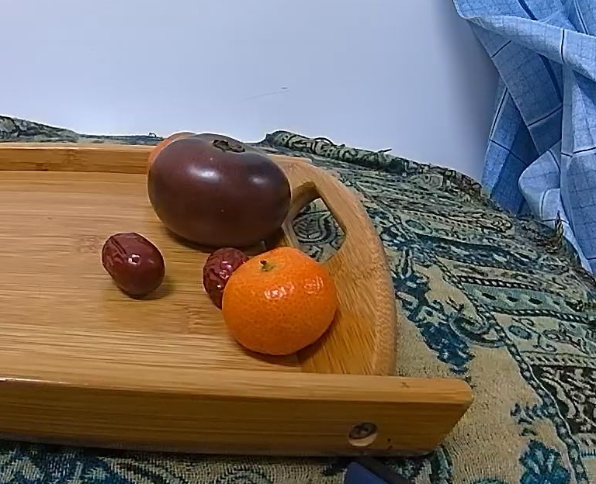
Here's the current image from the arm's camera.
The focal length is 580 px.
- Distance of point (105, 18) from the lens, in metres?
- 0.649 m
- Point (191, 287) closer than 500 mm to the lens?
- yes
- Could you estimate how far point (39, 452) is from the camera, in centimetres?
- 14.0 cm
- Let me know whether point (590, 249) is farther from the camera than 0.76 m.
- no
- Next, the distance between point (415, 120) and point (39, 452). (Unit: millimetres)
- 701 mm
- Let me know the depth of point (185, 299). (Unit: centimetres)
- 21.3 cm
